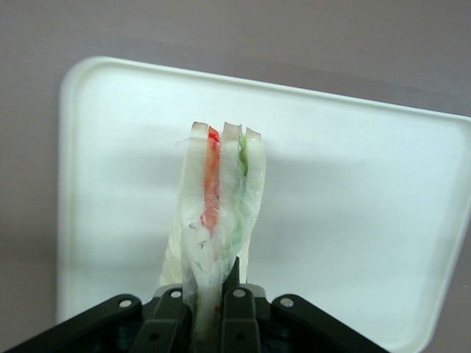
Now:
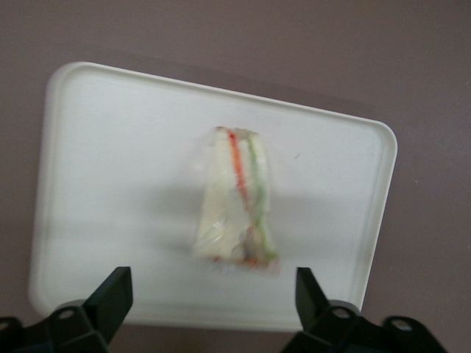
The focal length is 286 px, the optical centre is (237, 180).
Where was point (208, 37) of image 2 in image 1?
[259, 18]
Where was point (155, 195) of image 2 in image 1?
hidden
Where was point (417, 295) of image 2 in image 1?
out of view
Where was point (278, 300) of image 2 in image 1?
hidden
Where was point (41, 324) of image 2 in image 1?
on the gripper
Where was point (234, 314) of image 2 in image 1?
hidden
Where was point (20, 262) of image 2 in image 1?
[55, 287]
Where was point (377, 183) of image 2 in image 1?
[455, 187]
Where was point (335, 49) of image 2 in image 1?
[416, 25]
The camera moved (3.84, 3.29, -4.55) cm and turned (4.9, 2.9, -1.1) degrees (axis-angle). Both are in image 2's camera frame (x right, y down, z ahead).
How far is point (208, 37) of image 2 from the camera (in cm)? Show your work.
In image 1: (259, 18)
Lens distortion: small
Corrected for the turn = (259, 18) rotated by (-4.9, -2.9, 1.1) degrees = (247, 50)
Shift in x = 247 - 208 = 39 px
Pixels from centre = 247 - 237 = 10 px
Depth = (focal length · move right - pixels from centre · move ahead) / shift = (286 · 3.84 - 10 · (-4.55)) / 39 = (1098.24 - (-45.5)) / 39 = 1143.74 / 39 = 29.3 cm
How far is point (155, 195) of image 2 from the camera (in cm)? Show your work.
In image 1: hidden, so can't triangulate
Depth ≈ 30.1 cm
